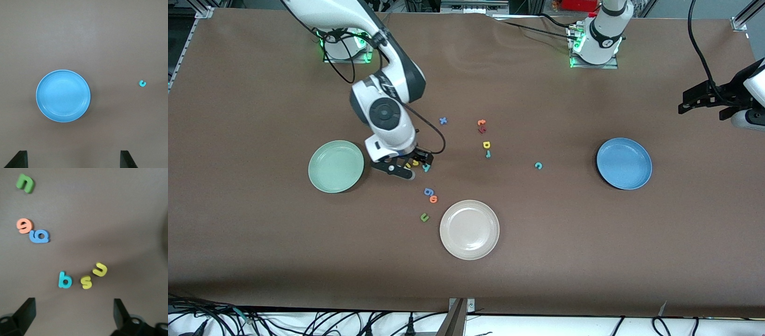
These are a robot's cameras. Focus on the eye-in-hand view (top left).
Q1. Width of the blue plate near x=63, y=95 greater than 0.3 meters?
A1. No.

